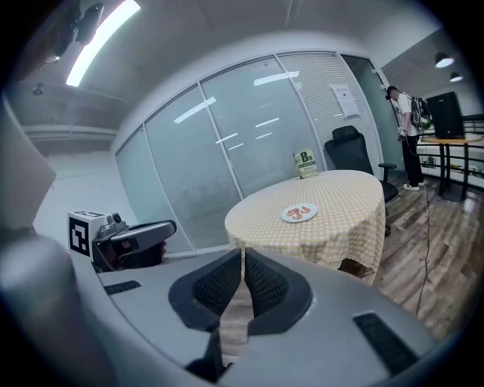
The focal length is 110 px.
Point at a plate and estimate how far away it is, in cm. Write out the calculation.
Position in the image: (299, 213)
Opposite edges: (281, 216), (317, 209)
Apparent size = sqrt((317 - 281)^2 + (216 - 209)^2) = 37 px
Actual size: about 14.9 cm
Depth = focal length * actual size / apparent size = 110 * 14.9 / 37 = 44.3 cm
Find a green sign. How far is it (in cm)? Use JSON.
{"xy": [304, 163], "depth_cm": 91.2}
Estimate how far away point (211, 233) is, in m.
1.557
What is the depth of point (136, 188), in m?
1.606
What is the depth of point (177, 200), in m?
1.521
